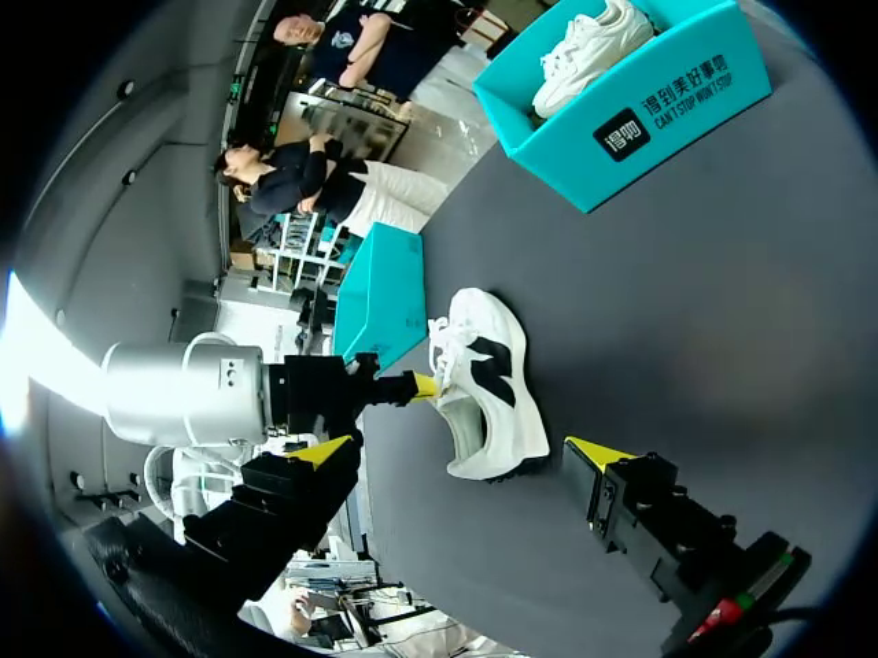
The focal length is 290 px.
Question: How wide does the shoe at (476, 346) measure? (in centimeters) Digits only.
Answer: 10.9

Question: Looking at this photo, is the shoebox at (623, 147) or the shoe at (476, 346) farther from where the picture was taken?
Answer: shoe

